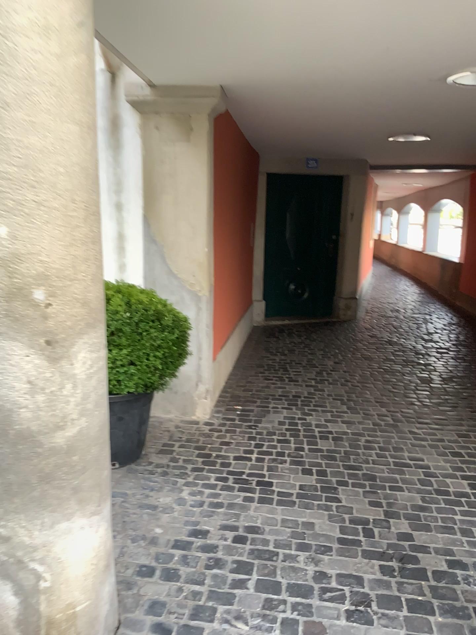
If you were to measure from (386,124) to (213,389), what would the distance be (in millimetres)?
2549

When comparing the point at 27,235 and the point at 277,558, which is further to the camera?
the point at 277,558

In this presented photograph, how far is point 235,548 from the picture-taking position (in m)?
2.28

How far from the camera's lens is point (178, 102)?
3.29 meters

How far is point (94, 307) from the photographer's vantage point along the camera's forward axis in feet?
5.26

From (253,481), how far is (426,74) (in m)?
2.36

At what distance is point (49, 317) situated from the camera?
58.1 inches

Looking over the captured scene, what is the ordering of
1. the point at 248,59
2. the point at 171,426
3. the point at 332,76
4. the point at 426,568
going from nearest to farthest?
the point at 426,568 < the point at 248,59 < the point at 332,76 < the point at 171,426

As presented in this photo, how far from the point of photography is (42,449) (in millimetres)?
1527

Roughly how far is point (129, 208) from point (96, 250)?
6.54 feet

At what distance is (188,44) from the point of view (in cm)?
241

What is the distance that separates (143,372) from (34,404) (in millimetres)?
1205

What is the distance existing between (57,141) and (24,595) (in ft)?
4.35

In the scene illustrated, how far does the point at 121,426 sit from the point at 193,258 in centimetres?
119

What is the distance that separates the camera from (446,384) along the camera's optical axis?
4.42 m

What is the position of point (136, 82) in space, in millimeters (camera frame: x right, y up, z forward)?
(-612, 1392, 3168)

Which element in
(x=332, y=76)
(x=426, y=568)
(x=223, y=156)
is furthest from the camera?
(x=223, y=156)

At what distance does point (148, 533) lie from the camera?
7.72 feet

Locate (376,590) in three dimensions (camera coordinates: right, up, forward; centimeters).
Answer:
(53, -106, 205)

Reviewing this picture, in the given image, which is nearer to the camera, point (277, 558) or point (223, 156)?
point (277, 558)

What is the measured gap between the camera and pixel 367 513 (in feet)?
8.40

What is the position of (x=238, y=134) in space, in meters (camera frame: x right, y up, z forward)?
(-0.01, 1.70, 4.99)

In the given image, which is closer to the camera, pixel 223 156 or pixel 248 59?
pixel 248 59
